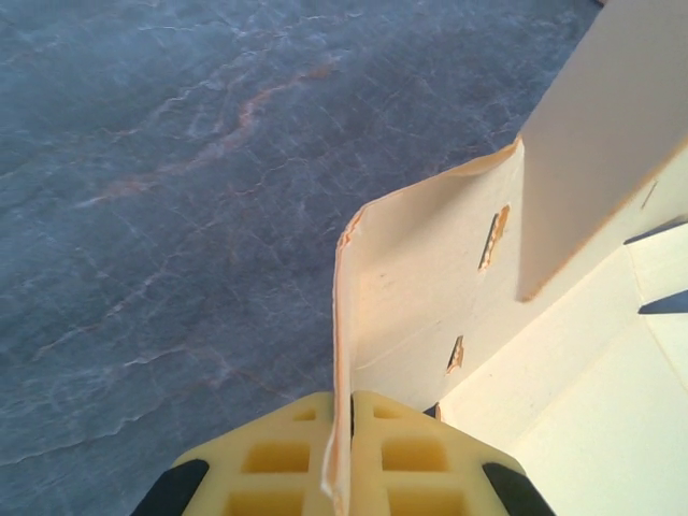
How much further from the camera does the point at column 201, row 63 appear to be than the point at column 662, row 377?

38 millimetres

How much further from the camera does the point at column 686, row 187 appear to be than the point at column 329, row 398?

126 millimetres

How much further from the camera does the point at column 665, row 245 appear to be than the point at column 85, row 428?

63 millimetres

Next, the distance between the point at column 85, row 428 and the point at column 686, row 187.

295 millimetres

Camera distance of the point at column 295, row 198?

225 millimetres

